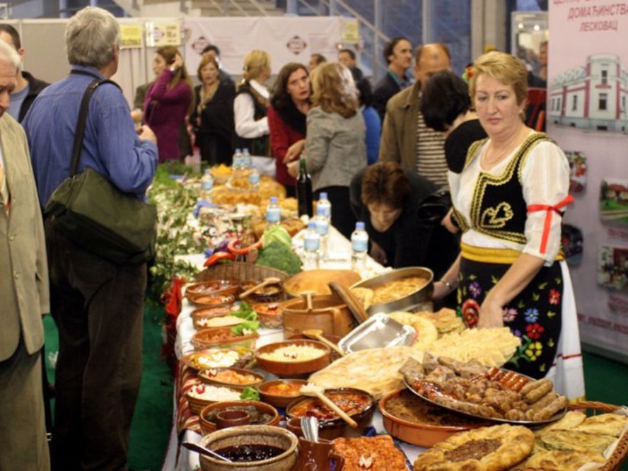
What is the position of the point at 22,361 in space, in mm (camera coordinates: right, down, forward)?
(-849, 368, 2628)

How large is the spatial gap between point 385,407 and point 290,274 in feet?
4.65

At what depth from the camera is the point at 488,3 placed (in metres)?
11.6

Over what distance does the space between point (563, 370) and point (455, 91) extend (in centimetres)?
174

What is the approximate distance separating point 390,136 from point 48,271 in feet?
8.69

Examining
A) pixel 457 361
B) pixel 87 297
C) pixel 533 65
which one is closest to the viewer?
pixel 457 361

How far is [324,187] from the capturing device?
546 cm

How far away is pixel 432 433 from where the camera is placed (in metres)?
1.84

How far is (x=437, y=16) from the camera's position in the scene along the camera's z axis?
12904mm

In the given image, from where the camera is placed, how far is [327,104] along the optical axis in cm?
534

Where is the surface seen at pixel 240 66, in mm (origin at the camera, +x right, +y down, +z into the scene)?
(-929, -2120, 11385)

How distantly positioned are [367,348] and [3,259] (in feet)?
3.41

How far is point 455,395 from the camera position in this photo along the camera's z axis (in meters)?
1.93

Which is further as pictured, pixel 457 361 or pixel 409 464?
pixel 457 361

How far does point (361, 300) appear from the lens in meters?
2.81

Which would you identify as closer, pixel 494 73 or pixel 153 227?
pixel 494 73

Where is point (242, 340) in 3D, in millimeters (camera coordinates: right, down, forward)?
(-208, 305, 2630)

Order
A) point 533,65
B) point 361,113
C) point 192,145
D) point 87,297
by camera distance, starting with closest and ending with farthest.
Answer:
point 87,297 < point 361,113 < point 533,65 < point 192,145

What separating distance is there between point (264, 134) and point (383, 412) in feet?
17.4

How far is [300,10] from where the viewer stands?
15.5 meters

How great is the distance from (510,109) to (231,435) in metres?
1.46

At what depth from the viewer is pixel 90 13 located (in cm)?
307
